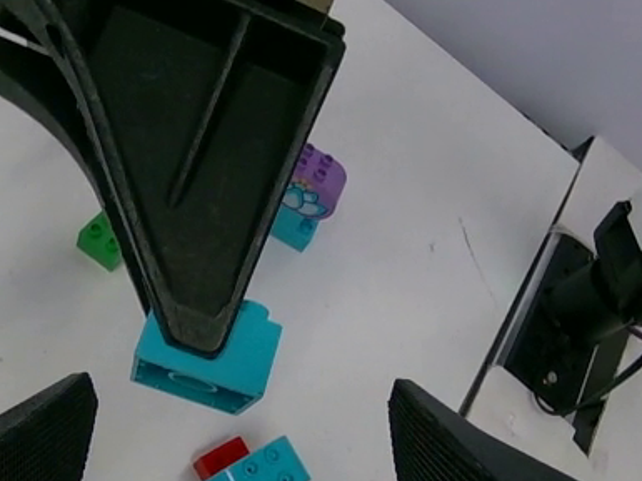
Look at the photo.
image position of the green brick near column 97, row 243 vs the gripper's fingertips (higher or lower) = Higher.
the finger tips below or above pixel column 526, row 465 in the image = Above.
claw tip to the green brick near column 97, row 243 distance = 330 millimeters.
